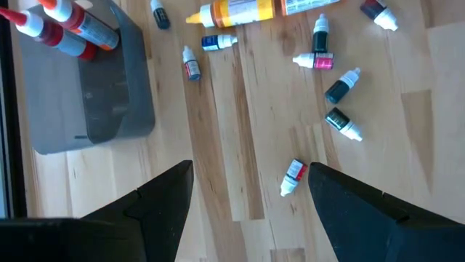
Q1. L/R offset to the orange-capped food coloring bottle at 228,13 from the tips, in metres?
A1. 0.018 m left

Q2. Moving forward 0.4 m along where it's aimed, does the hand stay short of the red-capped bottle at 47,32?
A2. no

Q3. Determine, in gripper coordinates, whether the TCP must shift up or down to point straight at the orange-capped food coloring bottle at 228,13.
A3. up

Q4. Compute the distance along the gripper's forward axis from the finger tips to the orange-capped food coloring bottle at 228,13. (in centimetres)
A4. roughly 24.3 cm

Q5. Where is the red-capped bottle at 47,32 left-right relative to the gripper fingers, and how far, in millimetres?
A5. 253 mm left

